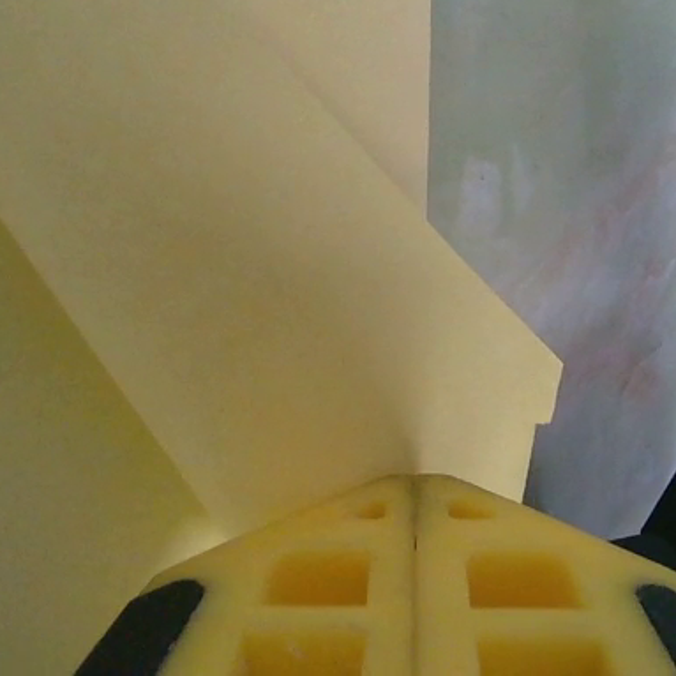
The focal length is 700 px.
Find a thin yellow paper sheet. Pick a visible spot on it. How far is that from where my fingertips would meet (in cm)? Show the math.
Where the fingertips would meet: pixel (415, 468), depth ≈ 9.5 cm
Thin yellow paper sheet: pixel (299, 339), depth ≈ 9.4 cm
Forward = object depth − fingertip depth = 9.4 − 9.5 = -0.1 cm
Right of the fingertips ≈ -1.6 cm
Down from the fingertips ≈ -1.8 cm
Distance = √(forward² + right² + down²) = √((-0.1)² + (-1.6)² + (-1.8)²) = 2.4 cm
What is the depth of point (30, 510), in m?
0.08
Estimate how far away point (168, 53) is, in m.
0.07
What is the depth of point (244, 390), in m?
0.09
